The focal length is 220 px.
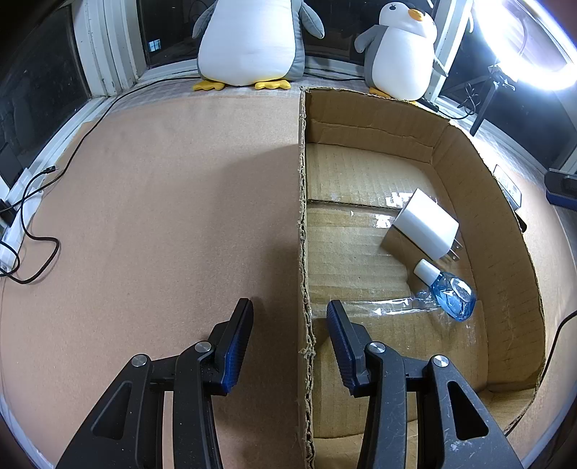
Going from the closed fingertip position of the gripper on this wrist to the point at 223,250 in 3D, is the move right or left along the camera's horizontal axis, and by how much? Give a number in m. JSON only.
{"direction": "left", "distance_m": 0.046}

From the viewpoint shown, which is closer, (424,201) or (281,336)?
(281,336)

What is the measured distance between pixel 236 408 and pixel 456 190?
0.259 metres

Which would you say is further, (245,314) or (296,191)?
(296,191)

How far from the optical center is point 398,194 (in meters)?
0.178

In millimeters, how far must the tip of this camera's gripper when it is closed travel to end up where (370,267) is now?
61

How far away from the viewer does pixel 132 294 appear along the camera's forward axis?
0.127m

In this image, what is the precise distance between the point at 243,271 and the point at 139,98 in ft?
1.380

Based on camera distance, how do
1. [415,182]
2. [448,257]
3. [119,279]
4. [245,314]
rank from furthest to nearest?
[415,182], [448,257], [119,279], [245,314]

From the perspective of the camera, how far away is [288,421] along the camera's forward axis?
3.93 inches

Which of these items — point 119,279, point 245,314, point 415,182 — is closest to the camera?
point 245,314

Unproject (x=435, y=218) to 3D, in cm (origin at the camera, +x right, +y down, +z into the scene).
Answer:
(10.8, -2.0, 13.9)

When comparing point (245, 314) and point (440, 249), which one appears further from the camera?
point (440, 249)

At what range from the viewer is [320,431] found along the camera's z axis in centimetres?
9.4

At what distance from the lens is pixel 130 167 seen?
0.602 ft

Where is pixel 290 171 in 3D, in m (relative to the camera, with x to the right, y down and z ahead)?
(0.000, -0.064, 0.186)

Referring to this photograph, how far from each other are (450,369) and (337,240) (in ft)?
0.367

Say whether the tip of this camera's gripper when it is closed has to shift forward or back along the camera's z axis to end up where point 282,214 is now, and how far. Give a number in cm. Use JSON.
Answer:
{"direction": "forward", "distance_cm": 3.4}

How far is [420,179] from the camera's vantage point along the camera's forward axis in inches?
7.50

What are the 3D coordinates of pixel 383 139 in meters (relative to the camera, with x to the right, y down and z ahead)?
(0.096, -0.109, 0.194)

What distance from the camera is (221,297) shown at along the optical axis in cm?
13.3

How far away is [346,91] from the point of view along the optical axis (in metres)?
0.158

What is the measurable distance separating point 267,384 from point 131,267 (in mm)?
126

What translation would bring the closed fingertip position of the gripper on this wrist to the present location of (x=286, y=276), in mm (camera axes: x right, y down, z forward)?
(-2, -15, 12)

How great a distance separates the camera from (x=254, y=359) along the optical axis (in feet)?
0.384

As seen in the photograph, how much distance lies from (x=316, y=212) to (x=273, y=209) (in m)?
0.032

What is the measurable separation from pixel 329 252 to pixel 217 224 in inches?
3.25
